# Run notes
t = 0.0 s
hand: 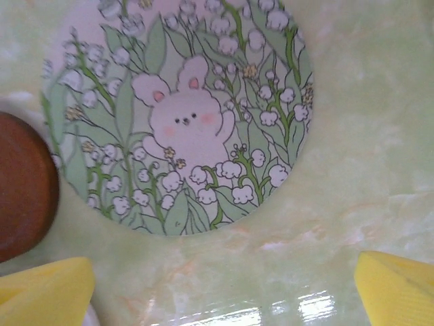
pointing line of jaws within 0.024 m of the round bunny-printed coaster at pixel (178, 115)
nope
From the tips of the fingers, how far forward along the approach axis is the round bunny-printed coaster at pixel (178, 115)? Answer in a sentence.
Ignoring sideways offset, the round bunny-printed coaster at pixel (178, 115) is ahead of the fingertips along the gripper's axis by 0.101 m.
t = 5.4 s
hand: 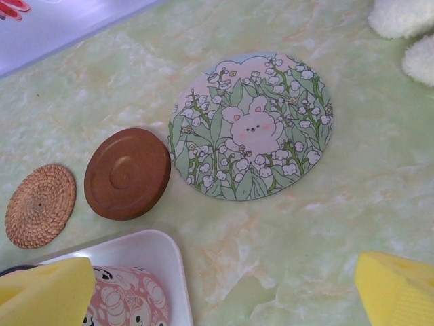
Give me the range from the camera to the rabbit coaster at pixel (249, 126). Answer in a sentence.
The distance from the camera to the rabbit coaster at pixel (249, 126) is 0.284 m.
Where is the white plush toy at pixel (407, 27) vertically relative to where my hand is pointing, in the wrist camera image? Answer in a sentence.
The vertical component of the white plush toy at pixel (407, 27)'s offset from the gripper axis, in the wrist image, is 0.085 m up.
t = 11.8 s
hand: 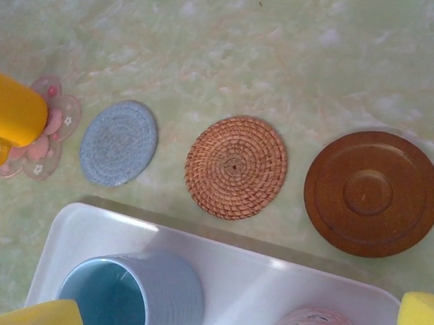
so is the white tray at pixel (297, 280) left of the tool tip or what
nope
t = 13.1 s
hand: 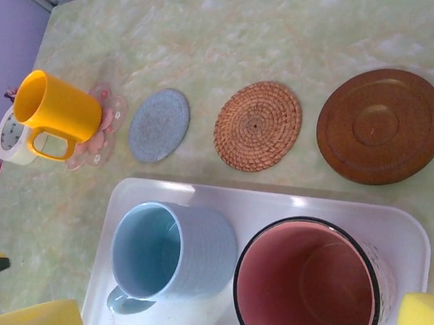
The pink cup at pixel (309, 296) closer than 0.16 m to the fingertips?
nope
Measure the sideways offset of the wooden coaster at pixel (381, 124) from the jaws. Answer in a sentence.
The TCP must translate sideways to align with the wooden coaster at pixel (381, 124), by 0.133 m to the right.
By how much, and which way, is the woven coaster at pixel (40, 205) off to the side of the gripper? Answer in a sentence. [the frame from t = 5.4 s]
The arm's lateral step to align the jaws with the woven coaster at pixel (40, 205) is 0.227 m to the left.
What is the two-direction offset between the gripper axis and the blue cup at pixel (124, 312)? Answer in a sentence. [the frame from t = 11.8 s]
In the wrist camera view, aligning the jaws with the blue cup at pixel (124, 312) takes a move of 0.111 m to the left and 0.177 m down.
